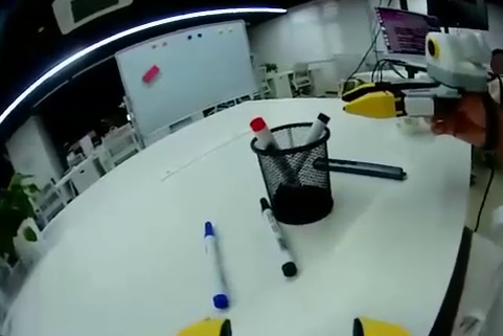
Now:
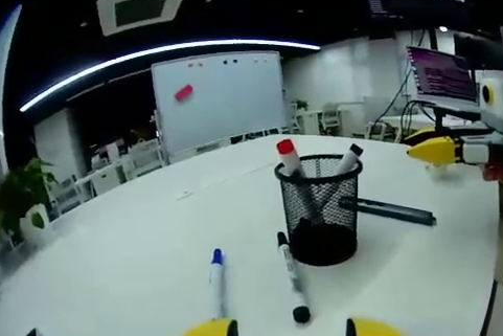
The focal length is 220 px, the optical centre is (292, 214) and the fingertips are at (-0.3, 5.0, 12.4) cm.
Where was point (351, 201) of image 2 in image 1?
[323, 162]
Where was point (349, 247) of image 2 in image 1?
[326, 205]
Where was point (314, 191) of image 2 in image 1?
[288, 160]
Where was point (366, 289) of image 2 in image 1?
[345, 243]
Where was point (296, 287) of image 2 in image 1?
[282, 245]
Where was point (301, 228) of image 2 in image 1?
[280, 193]
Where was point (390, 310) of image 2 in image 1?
[367, 262]
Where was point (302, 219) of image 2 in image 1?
[281, 185]
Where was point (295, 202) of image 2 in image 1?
[272, 171]
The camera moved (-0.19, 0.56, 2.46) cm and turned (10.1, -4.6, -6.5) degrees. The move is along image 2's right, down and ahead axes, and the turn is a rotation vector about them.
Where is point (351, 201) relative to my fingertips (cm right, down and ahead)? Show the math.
In image 1: (323, 162)
Lens distortion: small
With the camera's turn undone = (323, 162) rotated by (-10.1, 4.6, 6.5) degrees = (344, 206)
Parallax in x = 344 − 351 = -7 px, too small to triangulate
Depth by eye ≈ 20.2 cm
Right of the camera ≈ 5.6 cm
Down from the camera ≈ -1.2 cm
From the fingertips = (right, down, depth) − fingertips = (5.6, -1.2, 20.2) − (-0.3, 5.0, 12.4) = (5.9, -6.2, 7.8) cm
If I closed now, would that point be between the fingertips? no
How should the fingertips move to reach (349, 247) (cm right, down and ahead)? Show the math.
In image 1: (326, 205)
Lens distortion: small
With the camera's turn undone = (326, 205) rotated by (-10.1, 4.6, 6.5) degrees = (343, 249)
Parallax in x = 343 − 349 = -6 px, too small to triangulate
Depth by eye ≈ 22.6 cm
Right of the camera ≈ 6.1 cm
Down from the camera ≈ 3.6 cm
From the fingertips = (right, down, depth) − fingertips = (6.1, 3.6, 22.6) − (-0.3, 5.0, 12.4) = (6.4, -1.4, 10.2) cm
If I closed now, would that point be between the fingertips? no
